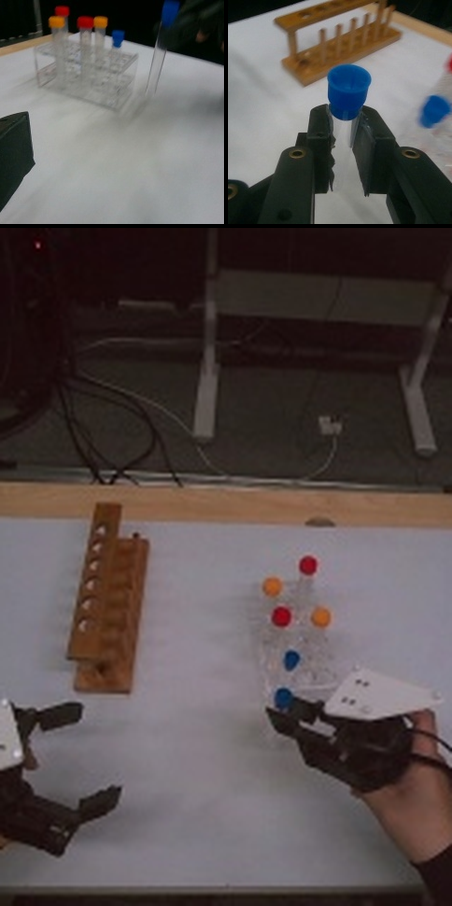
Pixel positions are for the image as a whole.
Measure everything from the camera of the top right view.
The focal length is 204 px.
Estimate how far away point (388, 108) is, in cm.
28.6
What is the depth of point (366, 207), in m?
0.198
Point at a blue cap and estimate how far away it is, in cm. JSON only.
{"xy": [349, 91], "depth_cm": 6.0}
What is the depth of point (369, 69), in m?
0.346
